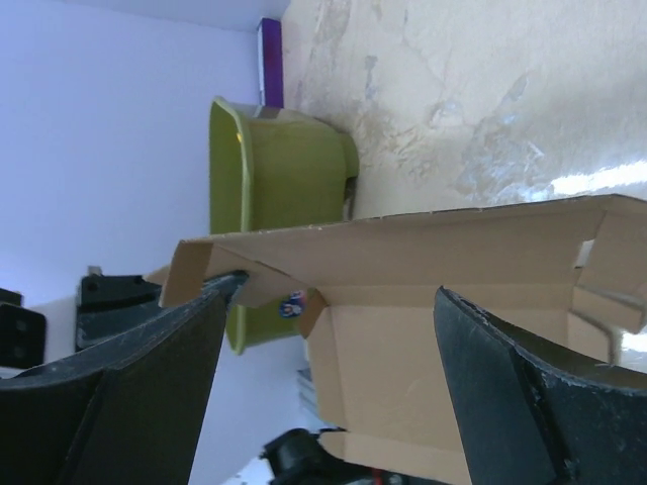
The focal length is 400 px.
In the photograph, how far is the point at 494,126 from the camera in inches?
13.41

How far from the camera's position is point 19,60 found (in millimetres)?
677

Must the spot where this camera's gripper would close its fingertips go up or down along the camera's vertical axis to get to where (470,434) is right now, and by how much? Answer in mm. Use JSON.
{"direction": "down", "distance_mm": 34}

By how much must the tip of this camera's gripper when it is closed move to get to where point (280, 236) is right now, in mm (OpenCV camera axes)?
(-25, -24, 58)

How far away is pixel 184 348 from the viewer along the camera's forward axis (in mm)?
107

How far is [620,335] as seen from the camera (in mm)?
261

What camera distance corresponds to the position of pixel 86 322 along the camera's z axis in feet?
0.898

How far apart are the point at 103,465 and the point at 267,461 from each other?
0.516 metres

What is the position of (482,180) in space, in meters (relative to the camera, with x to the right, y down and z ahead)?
(0.137, -0.062, 0.359)

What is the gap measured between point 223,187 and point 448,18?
1.611 feet

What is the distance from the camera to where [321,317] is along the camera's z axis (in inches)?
14.43

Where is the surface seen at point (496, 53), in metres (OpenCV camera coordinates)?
(0.140, -0.165, 0.332)

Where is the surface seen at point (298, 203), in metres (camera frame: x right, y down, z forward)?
(-0.043, -0.059, 0.525)

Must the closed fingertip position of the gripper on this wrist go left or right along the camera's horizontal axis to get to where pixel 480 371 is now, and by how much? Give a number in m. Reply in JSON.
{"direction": "right", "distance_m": 0.040}

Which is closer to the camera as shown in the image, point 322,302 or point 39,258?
point 322,302

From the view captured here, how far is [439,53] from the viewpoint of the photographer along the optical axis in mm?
396

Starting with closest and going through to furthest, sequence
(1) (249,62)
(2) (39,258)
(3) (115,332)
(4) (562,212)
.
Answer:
(4) (562,212) < (3) (115,332) < (2) (39,258) < (1) (249,62)

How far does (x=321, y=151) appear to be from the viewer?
20.75 inches

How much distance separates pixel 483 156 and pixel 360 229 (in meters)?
0.221

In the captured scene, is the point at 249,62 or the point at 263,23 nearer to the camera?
the point at 263,23

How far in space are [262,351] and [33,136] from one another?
0.574 metres

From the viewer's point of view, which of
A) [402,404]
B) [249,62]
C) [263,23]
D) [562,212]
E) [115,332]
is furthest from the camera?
[249,62]

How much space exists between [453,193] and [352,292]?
0.151 metres

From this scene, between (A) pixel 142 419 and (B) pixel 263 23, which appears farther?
(B) pixel 263 23

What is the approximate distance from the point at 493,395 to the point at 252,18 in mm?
893

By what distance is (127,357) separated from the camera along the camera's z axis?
0.082m

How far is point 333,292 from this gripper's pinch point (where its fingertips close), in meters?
0.196
